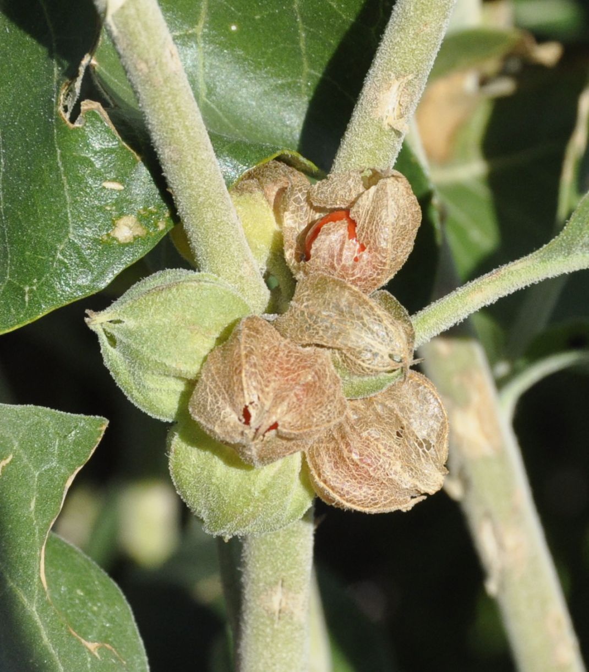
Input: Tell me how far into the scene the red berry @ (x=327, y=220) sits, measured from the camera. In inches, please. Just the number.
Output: 5
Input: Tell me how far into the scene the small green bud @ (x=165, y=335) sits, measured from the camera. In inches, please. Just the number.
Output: 5
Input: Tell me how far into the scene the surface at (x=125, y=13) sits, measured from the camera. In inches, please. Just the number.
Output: 5
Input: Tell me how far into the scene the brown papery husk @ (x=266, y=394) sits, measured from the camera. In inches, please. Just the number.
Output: 5
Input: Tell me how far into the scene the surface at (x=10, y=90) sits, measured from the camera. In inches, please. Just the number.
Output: 6
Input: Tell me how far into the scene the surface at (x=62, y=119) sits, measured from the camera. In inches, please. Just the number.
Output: 6
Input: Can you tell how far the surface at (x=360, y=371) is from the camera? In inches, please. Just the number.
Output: 5
